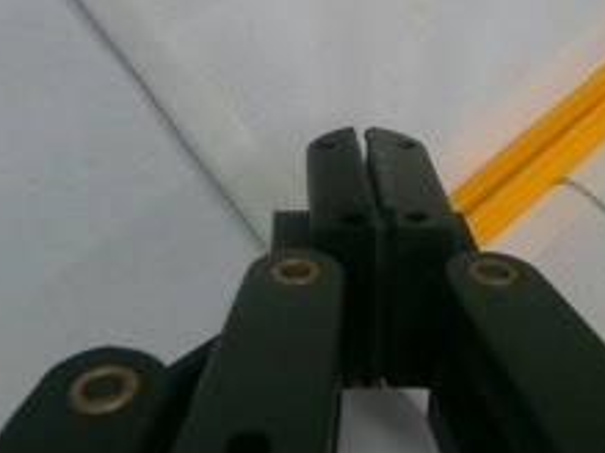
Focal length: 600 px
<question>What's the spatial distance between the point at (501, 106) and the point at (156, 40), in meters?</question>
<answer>About 0.074 m apart.</answer>
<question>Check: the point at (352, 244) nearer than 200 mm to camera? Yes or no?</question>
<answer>Yes.</answer>
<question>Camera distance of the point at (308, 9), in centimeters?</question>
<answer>Approximately 12.9 cm.</answer>
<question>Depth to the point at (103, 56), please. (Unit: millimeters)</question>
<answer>122 mm, roughly.</answer>
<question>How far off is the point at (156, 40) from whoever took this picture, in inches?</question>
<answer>Roughly 4.9 in from the viewpoint.</answer>
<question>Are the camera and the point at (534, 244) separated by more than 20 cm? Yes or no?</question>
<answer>No.</answer>
